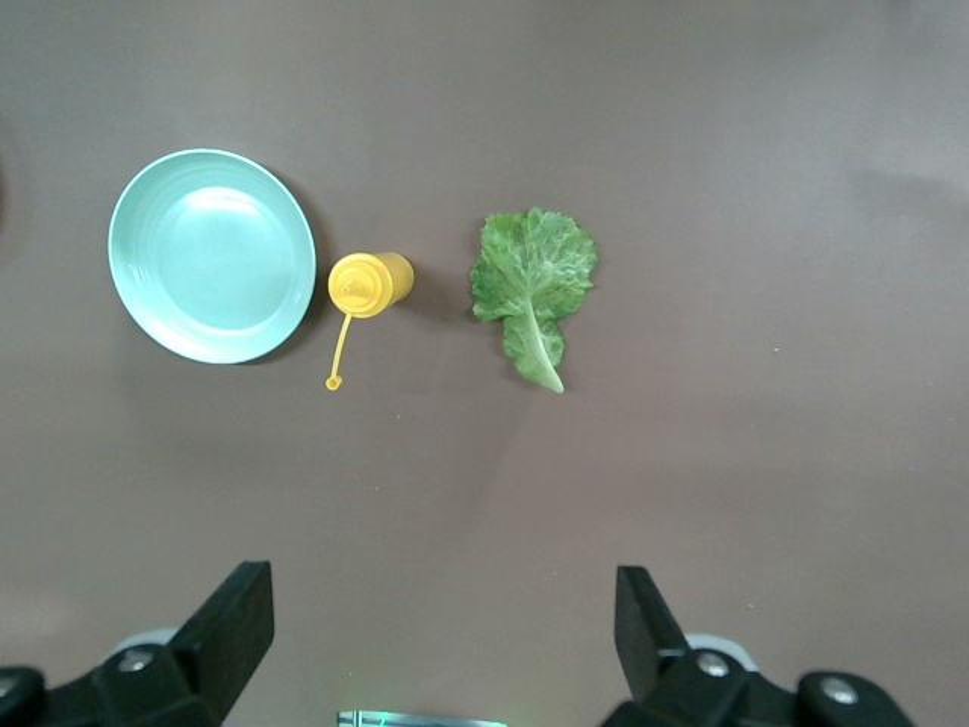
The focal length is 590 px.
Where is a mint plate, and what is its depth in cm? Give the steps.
Pixel: (211, 253)
Opposite edges: (211, 150), (211, 362)
Size in pixels = 362 - 150 = 212 px
Actual size ≈ 19.9 cm
Distance = focal length · actual size / size in pixels = 590 · 19.9 / 212 = 55.4 cm
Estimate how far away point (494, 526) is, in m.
0.622
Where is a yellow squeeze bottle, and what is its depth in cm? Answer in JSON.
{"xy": [370, 282], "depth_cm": 42.1}
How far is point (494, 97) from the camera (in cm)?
53.4
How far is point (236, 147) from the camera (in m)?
0.551
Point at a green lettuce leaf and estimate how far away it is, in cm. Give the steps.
Pixel: (530, 279)
Opposite edges: (509, 357), (549, 211)
Size in pixels = √((549 - 509)² + (357 - 211)²) = 151 px
Actual size ≈ 14.2 cm
Distance = focal length · actual size / size in pixels = 590 · 14.2 / 151 = 55.5 cm
